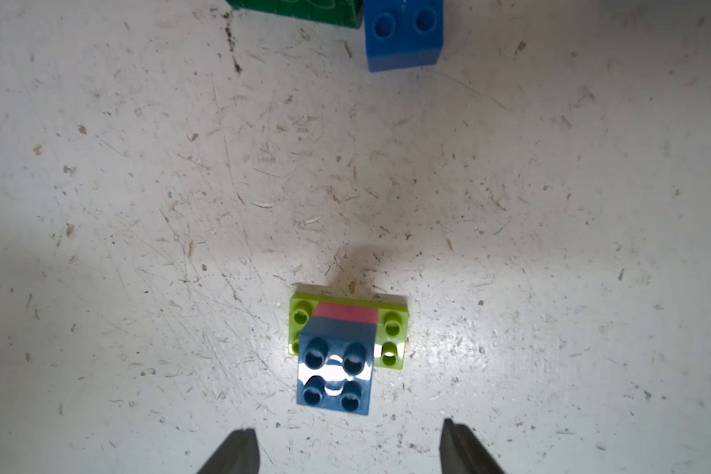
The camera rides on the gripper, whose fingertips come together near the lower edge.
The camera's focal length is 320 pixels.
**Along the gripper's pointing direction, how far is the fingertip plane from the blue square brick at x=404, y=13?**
10.1 cm or so.

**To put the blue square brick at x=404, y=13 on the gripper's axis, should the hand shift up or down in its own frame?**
Move up.

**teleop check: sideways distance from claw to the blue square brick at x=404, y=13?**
About 2.4 cm right, I think.

